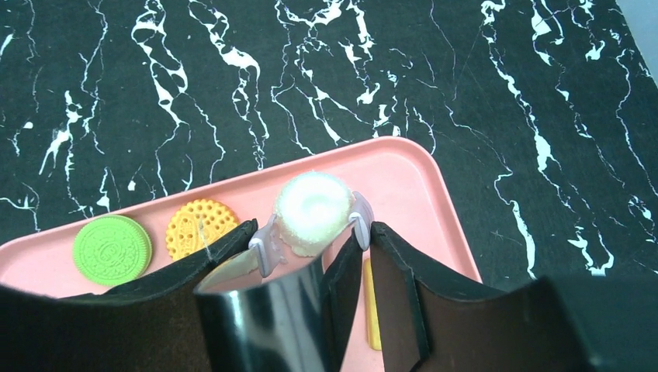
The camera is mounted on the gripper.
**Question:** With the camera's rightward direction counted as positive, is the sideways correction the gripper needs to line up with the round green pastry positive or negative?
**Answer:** negative

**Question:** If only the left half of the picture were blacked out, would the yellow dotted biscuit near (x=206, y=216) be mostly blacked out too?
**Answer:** yes

